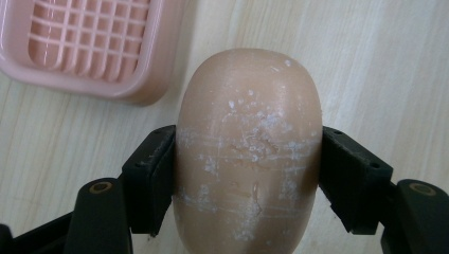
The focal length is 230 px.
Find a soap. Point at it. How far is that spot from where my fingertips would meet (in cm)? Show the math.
Where the fingertips would meet: at (244, 142), depth ≈ 11.4 cm
Soap: at (250, 127), depth ≈ 7.3 cm
Ahead = object depth - fingertip depth = 7.3 - 11.4 = -4.1 cm
Right of the fingertips ≈ -0.1 cm
Down from the fingertips ≈ -0.7 cm
Distance = √(ahead² + right² + down²) = √((-4.1)² + (-0.1)² + (-0.7)²) = 4.2 cm
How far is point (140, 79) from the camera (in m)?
0.115
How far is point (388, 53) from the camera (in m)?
0.146
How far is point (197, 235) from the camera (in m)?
0.079
